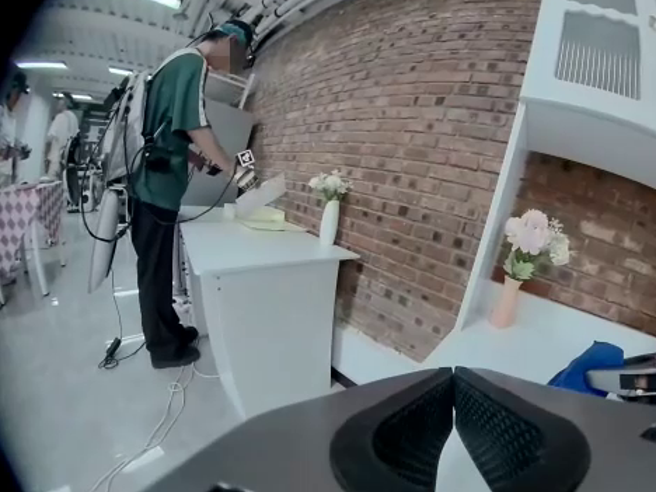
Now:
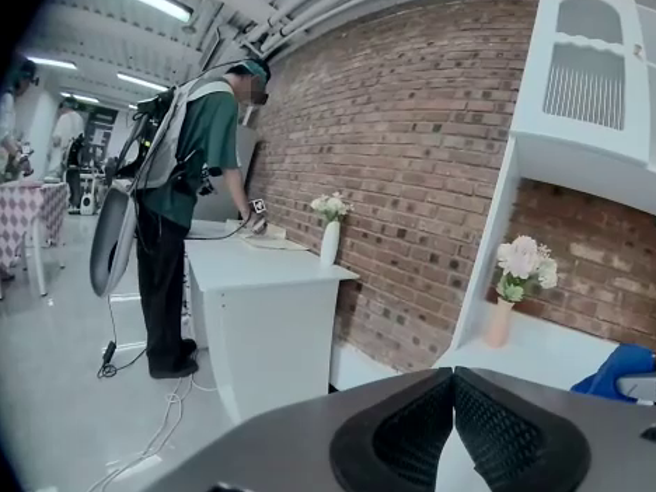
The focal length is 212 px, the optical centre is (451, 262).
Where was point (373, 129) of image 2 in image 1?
[373, 104]
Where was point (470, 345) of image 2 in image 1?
[474, 326]
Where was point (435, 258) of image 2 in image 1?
[438, 236]
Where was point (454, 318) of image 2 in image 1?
[459, 299]
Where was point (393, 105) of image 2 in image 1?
[393, 79]
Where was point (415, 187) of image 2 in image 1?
[417, 162]
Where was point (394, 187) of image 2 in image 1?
[395, 163]
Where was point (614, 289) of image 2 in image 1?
[624, 270]
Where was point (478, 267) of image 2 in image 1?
[484, 244]
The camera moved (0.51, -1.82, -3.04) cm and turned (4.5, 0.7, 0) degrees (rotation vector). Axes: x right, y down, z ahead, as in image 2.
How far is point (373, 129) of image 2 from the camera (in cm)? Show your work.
Match in image 1: (373, 104)
Lens distortion: too large to triangulate
Depth ≈ 90.2 cm
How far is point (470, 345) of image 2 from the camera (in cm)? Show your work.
Match in image 1: (474, 326)
Lens distortion: small
Corrected for the turn = (474, 326) rotated by (-4.5, -0.7, 0) degrees = (472, 345)
Disparity in x = 472 - 470 = 2 px, too small to triangulate
Depth ≈ 52.6 cm
